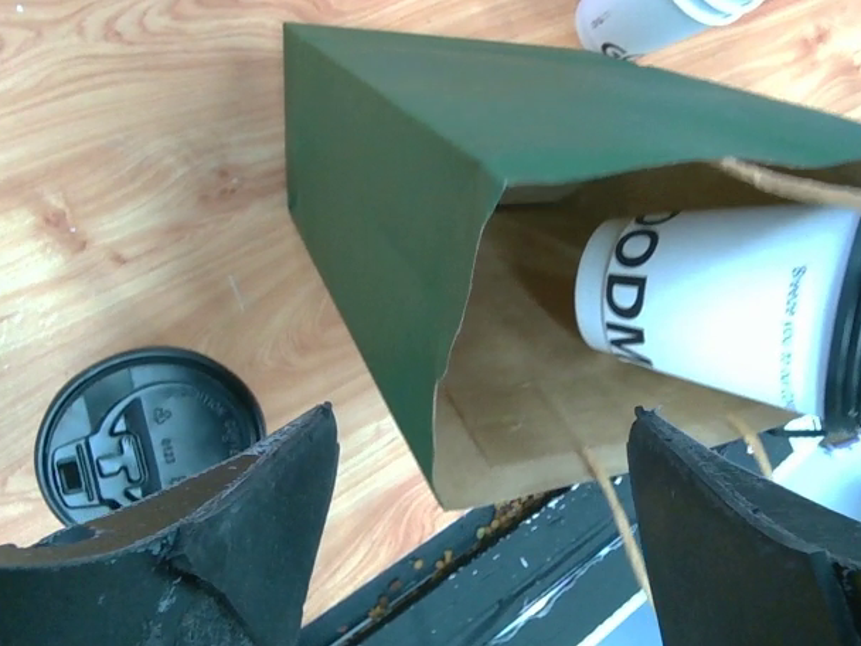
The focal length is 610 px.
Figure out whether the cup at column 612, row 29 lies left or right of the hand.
Right, no doubt.
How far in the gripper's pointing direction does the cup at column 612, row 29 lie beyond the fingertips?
Estimated 15.4 inches.
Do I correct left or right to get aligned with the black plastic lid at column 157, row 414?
Left, that's it.
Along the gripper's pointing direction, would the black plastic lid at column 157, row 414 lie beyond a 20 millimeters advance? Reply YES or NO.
YES
